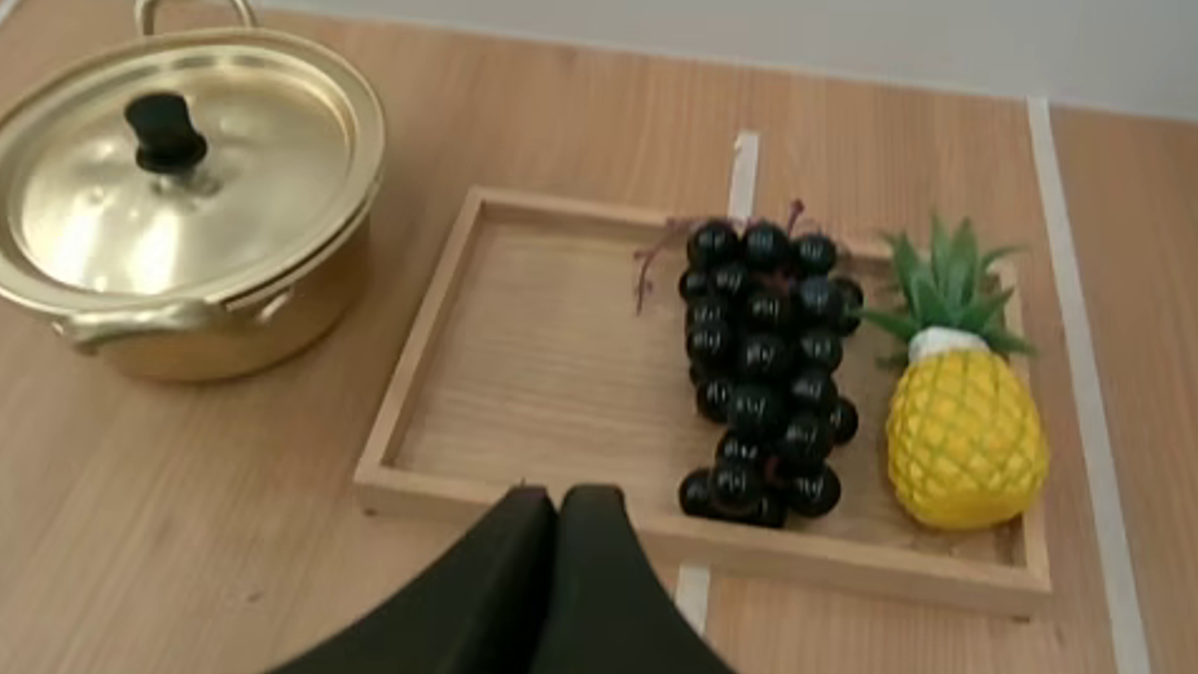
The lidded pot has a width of 168 mm.
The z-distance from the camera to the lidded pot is 378 mm.
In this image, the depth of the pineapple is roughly 344 mm.
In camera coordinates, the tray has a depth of 420 mm.
